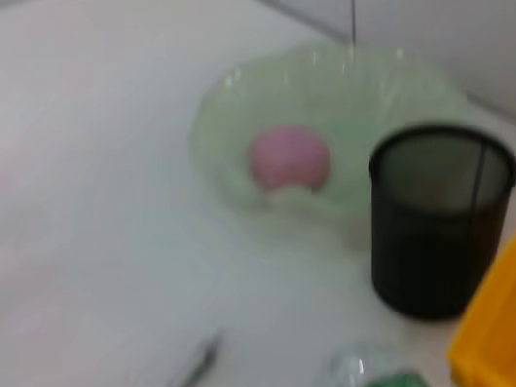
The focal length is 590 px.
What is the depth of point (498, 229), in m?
0.338
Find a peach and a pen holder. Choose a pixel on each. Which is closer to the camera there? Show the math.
Peach: at (288, 156), depth ≈ 44.1 cm
Pen holder: at (444, 220), depth ≈ 30.8 cm
Depths: 30.8 < 44.1
Closer: pen holder
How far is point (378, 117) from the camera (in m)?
0.519
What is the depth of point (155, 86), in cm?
60.9
